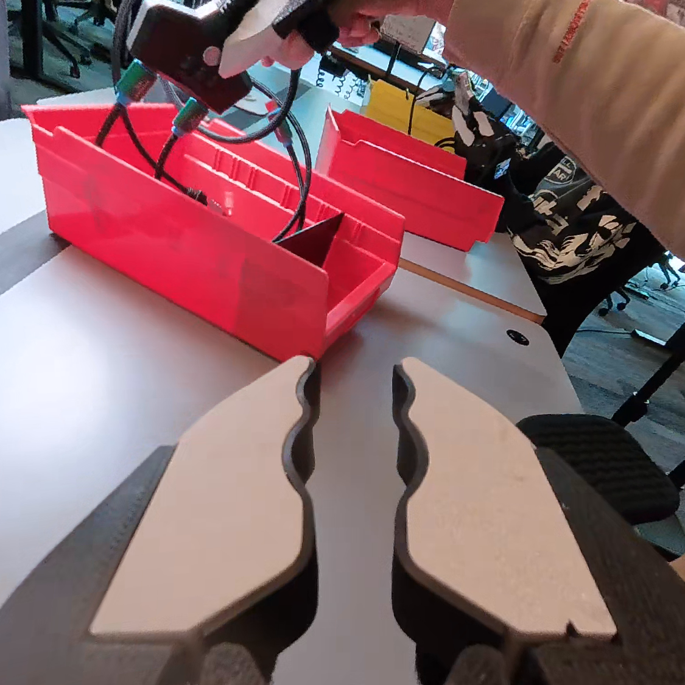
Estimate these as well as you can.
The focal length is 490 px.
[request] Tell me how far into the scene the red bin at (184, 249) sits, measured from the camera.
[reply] 0.415 m.
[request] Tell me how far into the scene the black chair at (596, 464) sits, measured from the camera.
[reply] 0.447 m.
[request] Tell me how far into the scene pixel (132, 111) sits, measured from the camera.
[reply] 0.515 m.
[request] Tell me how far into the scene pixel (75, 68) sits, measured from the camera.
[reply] 3.219 m.
